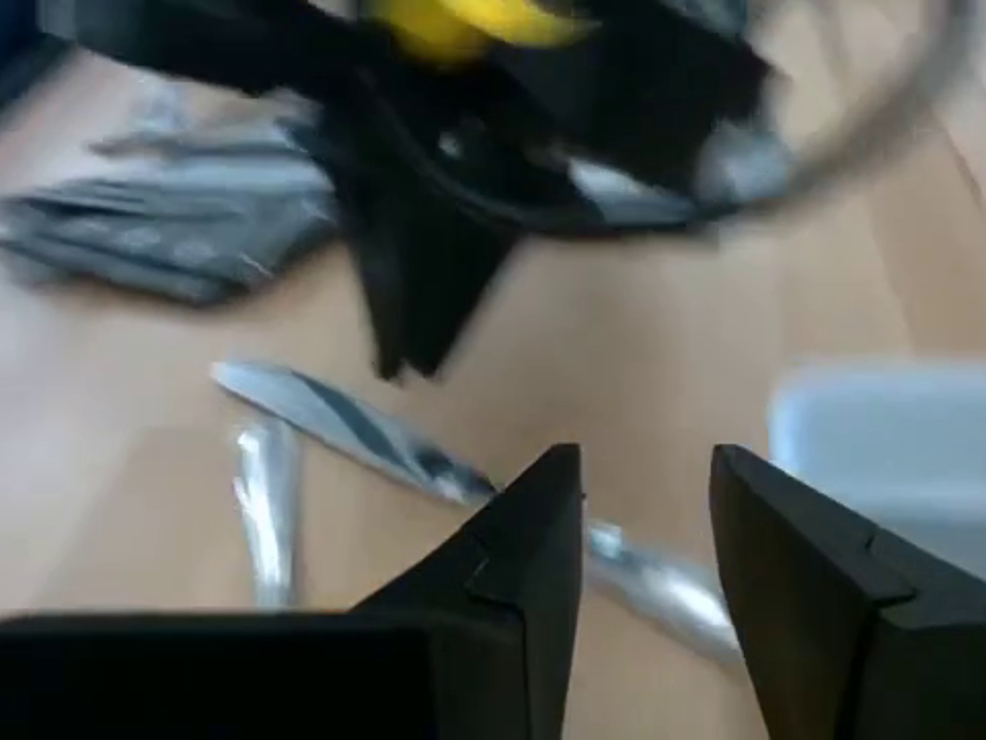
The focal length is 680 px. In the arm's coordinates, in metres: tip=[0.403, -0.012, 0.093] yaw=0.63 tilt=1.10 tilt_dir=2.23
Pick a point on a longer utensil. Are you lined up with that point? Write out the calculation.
Longer utensil: pixel (662, 586)
Going straight down, the gripper lands at: (641, 689)
Offset right in the picture: about 0.007 m
Offset up in the picture: about 0.028 m
Picture right, in the arm's axes = (cos(yaw), sin(yaw)) = (cos(0.63), sin(0.63)) = (0.808, 0.589)
Picture up, in the arm's axes = (-sin(yaw), cos(yaw)) = (-0.589, 0.808)
Move = offset right * picture right + offset up * picture up = 0.007 * (0.808, 0.589) + 0.028 * (-0.589, 0.808) = (-0.011, 0.027) m
Goal = tip + move = (0.403, -0.012) + (-0.011, 0.027) = (0.392, 0.015) m
Length of the move = sqrt((-0.011)^2 + 0.027^2) = 0.029 m
Lined up (within 0.02 m)? 0.029 >= 0.02, so no
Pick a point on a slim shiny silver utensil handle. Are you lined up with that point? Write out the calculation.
Slim shiny silver utensil handle: pixel (270, 449)
Going straight down, the gripper lands at: (641, 689)
Offset right in the picture: about -0.125 m
Offset up in the picture: about 0.079 m
Picture right, in the arm's axes = (cos(yaw), sin(yaw)) = (cos(0.63), sin(0.63)) = (0.808, 0.589)
Picture up, in the arm's axes = (-sin(yaw), cos(yaw)) = (-0.589, 0.808)
Move = offset right * picture right + offset up * picture up = -0.125 * (0.808, 0.589) + 0.079 * (-0.589, 0.808) = (-0.148, -0.010) m
Goal = tip + move = (0.403, -0.012) + (-0.148, -0.010) = (0.255, -0.022) m
Length of the move = sqrt((-0.148)^2 + (-0.010)^2) = 0.148 m
Lined up (within 0.02 m)? 0.148 >= 0.02, so no
